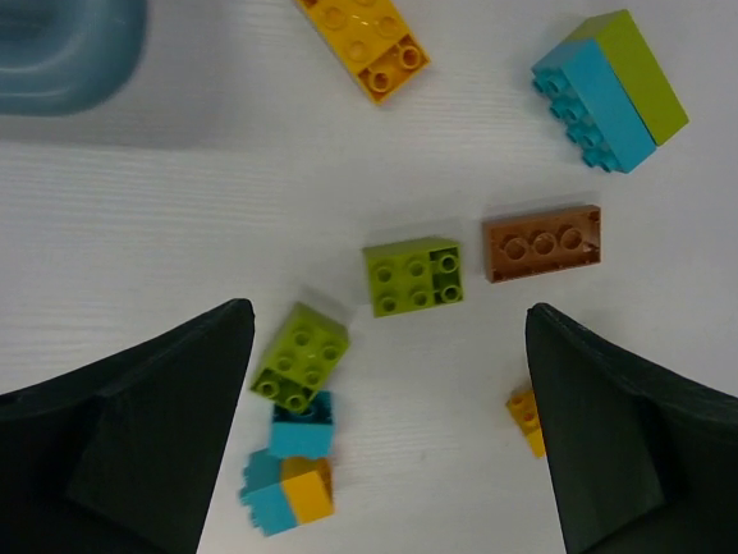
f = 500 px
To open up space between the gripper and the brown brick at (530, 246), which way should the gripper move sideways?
left
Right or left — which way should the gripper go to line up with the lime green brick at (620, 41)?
right
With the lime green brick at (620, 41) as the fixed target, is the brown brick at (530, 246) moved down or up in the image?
up
